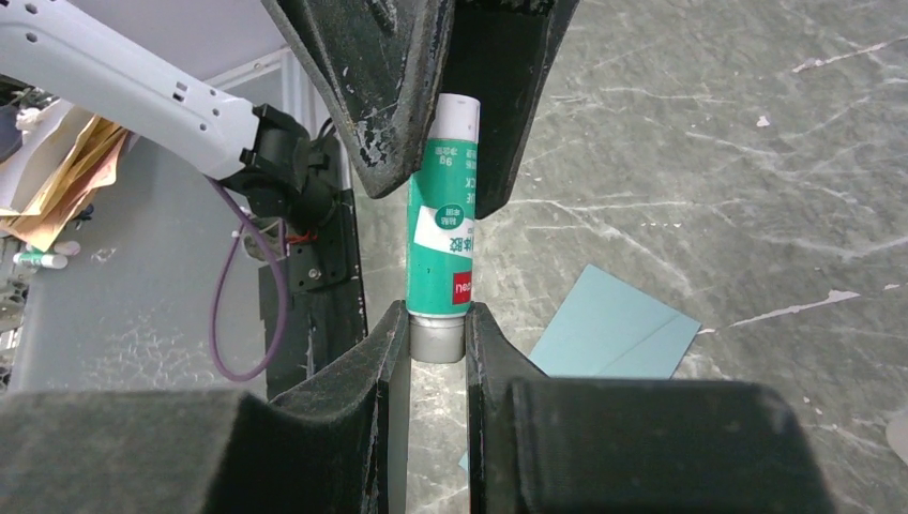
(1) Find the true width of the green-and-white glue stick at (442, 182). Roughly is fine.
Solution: 2cm
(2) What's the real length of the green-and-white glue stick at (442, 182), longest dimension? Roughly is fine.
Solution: 7cm
